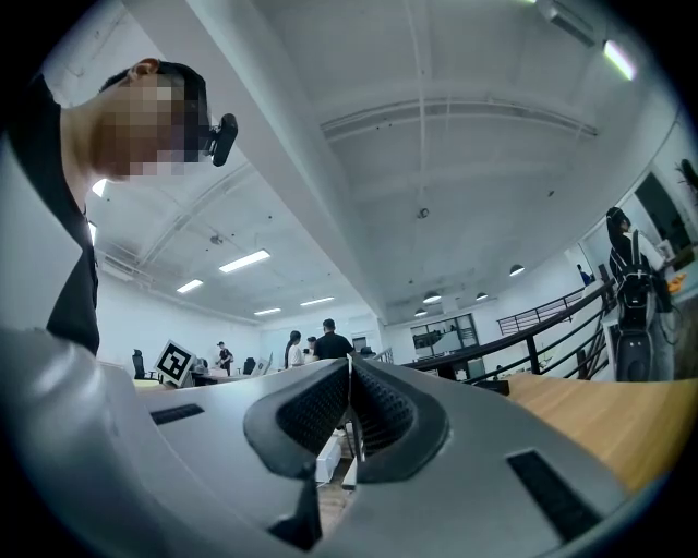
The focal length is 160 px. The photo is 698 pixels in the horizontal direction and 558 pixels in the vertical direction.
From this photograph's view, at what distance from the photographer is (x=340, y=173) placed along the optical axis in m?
2.253

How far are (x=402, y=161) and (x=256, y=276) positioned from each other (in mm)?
4893

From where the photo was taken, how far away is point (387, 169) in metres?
2.298

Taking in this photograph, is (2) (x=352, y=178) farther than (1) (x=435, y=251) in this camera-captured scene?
No

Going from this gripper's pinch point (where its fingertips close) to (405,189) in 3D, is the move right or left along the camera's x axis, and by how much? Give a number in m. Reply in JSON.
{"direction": "right", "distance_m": 0.996}

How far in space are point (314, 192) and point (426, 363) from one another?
1511 mm

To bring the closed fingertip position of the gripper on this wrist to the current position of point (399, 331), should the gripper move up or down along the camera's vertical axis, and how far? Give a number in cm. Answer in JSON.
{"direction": "down", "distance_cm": 246.1}

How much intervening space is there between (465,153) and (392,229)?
2096mm

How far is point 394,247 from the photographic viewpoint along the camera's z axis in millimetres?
4264

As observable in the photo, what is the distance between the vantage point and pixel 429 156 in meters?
2.073

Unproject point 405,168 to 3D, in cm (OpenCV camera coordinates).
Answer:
(88.6, -177.7, 227.9)

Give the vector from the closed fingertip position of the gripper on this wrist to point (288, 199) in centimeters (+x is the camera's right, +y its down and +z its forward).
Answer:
(-41.4, -59.7, 92.4)

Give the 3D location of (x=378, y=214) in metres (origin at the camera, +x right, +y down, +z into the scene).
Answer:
(0.586, -1.308, 3.159)

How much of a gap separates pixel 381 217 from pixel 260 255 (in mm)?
2429

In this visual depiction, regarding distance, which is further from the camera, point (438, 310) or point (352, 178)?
point (438, 310)

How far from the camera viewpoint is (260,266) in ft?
14.199

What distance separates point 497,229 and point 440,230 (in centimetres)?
203.8

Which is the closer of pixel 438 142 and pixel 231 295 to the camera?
pixel 438 142

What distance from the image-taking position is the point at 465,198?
284.2 cm

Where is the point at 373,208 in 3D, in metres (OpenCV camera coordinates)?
(0.459, -1.365, 3.029)

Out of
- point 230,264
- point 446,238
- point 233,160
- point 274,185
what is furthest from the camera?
point 446,238

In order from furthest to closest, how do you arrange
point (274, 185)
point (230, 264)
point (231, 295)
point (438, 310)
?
point (438, 310) → point (231, 295) → point (230, 264) → point (274, 185)

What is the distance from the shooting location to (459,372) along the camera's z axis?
6630mm

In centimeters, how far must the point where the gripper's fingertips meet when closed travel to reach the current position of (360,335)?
624.4

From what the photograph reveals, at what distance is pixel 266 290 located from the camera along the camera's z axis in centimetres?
583.6

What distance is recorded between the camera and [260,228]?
120.87 inches

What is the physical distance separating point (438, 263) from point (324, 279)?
3973 millimetres
